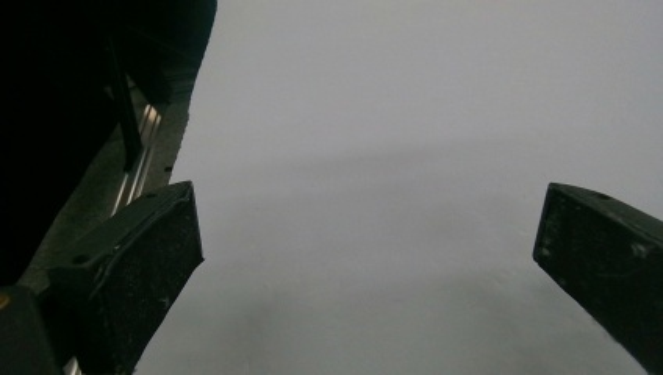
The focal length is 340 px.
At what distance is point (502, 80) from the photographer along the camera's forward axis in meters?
0.174

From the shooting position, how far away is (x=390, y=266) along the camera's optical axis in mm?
130

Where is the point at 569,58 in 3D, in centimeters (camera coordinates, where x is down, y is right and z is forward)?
(-6.7, 12.4, 17.5)

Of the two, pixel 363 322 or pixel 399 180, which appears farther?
pixel 399 180

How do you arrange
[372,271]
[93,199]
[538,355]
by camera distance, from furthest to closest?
[93,199] → [372,271] → [538,355]

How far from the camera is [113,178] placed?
0.911 m

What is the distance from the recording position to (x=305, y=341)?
0.393 ft

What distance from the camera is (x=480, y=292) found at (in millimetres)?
119

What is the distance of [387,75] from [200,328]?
15.6cm

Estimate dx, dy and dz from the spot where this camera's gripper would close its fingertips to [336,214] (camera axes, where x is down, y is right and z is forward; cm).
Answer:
(1.0, -0.8, 3.5)

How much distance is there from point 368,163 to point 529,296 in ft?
0.271

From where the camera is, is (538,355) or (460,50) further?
(460,50)

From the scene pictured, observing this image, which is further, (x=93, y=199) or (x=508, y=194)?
(x=93, y=199)

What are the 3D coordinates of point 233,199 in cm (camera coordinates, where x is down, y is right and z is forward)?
(0.5, -4.6, 16.0)

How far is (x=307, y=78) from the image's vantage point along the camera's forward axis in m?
0.202

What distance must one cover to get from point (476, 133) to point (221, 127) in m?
0.133

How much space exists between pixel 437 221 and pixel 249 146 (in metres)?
0.101

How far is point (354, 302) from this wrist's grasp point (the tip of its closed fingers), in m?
0.042

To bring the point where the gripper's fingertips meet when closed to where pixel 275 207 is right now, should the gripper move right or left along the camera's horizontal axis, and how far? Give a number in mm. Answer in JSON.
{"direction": "left", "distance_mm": 35}

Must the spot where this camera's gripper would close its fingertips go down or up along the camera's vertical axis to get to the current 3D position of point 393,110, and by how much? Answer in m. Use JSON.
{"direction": "up", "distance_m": 0.042}

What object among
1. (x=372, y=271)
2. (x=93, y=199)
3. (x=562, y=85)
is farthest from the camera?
(x=93, y=199)

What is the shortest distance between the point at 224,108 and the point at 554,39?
189 millimetres

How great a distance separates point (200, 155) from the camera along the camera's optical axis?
0.179m

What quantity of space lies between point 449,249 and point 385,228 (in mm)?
26

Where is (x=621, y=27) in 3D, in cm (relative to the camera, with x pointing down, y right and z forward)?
(-8.6, 15.6, 18.1)

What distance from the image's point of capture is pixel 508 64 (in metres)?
0.180

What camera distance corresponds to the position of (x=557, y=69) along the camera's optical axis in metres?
0.172
